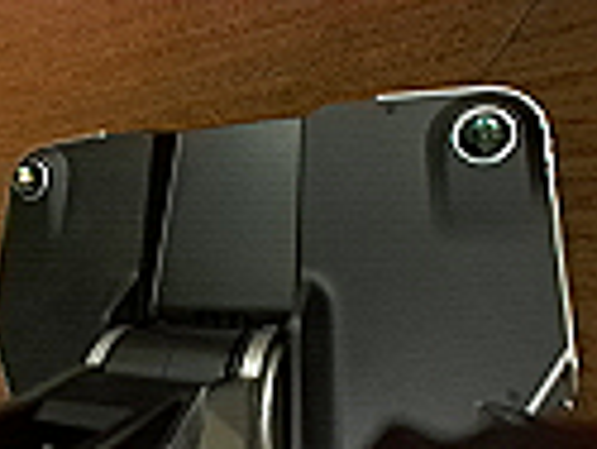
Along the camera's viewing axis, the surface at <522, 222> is 0.387 meters out.
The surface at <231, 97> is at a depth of 0.764 meters.
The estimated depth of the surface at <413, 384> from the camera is 0.397 meters.
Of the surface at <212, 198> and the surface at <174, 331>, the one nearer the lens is the surface at <174, 331>.
